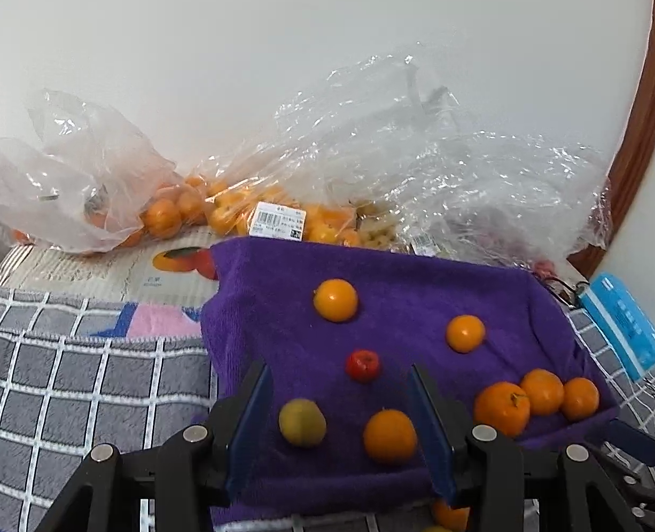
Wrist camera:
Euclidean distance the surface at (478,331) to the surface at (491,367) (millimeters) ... 37
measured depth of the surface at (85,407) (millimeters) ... 153
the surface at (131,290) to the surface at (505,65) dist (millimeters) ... 524
